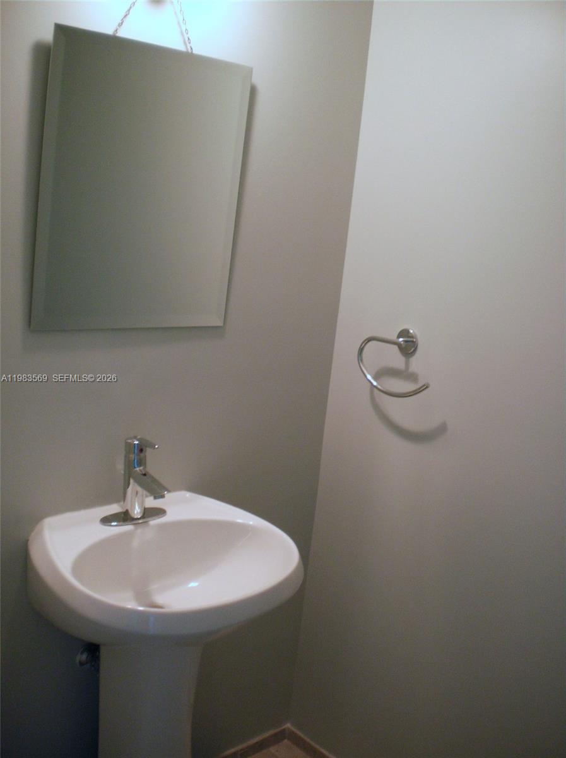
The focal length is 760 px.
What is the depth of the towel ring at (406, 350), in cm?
180.3
